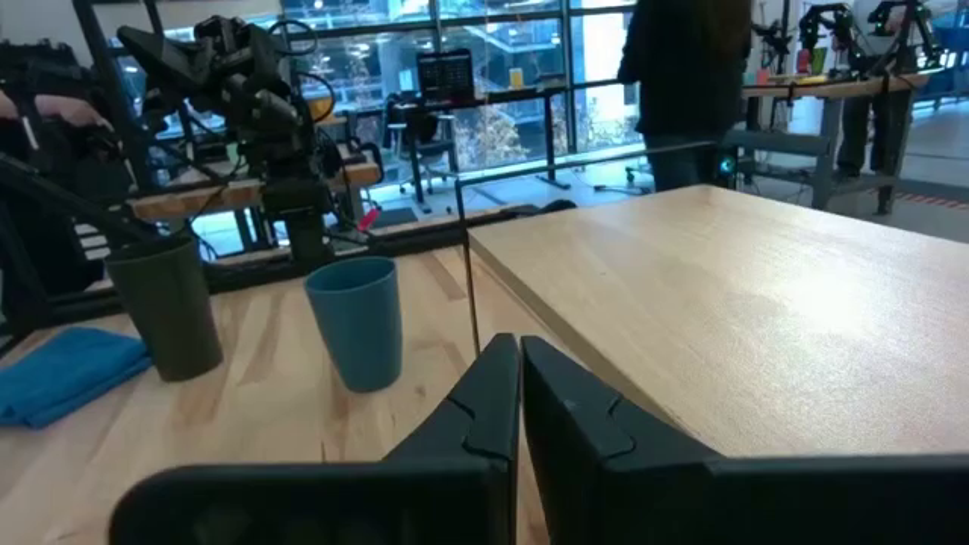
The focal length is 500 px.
**Question:** How long is the black cup at (156, 274), as best you can tell? I need it in mm.
**Answer:** 142

**Question:** Give me a length estimate for the blue cup at (361, 327). I need it in mm.
**Answer:** 119

**Question:** Determine whether the blue cup at (361, 327) is narrower than 40 millimetres.
**Answer:** Nope.

